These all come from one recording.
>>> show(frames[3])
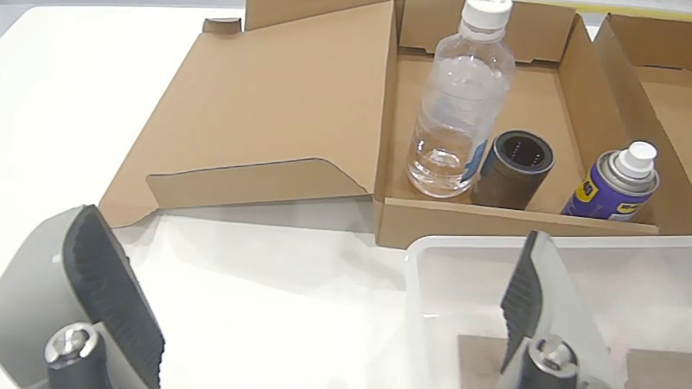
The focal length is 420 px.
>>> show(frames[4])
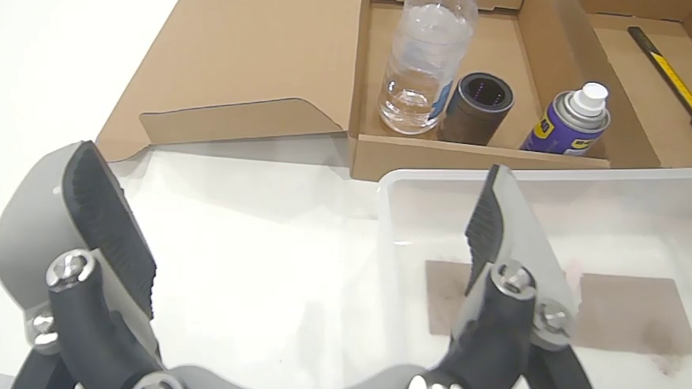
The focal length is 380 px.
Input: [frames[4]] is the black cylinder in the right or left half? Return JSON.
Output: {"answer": "right"}
